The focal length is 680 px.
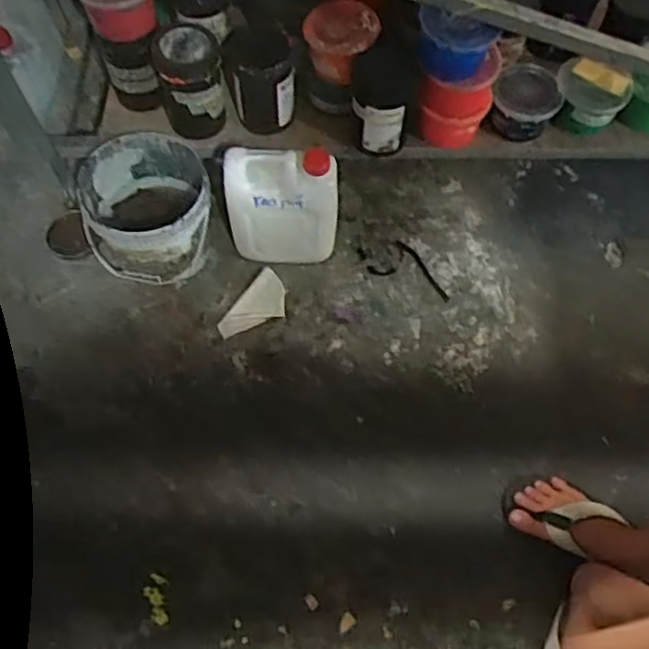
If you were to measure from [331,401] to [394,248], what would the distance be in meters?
0.329

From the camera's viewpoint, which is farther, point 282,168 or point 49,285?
point 49,285

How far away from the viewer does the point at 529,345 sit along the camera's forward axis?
4.066ft

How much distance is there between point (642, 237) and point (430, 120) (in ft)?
1.685

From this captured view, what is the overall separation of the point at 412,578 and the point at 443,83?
79.8 cm

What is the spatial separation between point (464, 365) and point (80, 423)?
687 millimetres

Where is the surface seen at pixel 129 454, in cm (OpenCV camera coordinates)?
(-33.4, 22.2, 116.0)

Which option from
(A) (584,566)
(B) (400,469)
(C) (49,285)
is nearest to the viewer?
(A) (584,566)

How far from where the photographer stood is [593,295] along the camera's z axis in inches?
50.28

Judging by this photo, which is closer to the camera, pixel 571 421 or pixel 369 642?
pixel 369 642

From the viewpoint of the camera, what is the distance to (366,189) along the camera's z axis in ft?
4.538

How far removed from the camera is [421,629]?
3.468ft

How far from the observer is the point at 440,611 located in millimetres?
1064

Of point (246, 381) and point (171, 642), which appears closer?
point (171, 642)

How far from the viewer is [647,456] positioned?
115.5cm

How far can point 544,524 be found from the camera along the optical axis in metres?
1.065

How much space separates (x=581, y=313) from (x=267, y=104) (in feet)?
2.262

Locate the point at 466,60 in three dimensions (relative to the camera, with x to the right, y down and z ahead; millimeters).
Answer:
(222, -412, 1059)

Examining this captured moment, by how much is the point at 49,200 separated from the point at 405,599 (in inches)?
41.33

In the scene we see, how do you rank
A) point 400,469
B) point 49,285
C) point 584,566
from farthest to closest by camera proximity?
1. point 49,285
2. point 400,469
3. point 584,566

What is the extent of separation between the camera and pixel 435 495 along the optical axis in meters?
1.128

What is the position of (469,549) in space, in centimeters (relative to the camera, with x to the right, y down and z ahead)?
(23.4, 36.3, 109.1)

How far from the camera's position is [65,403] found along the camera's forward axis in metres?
1.189
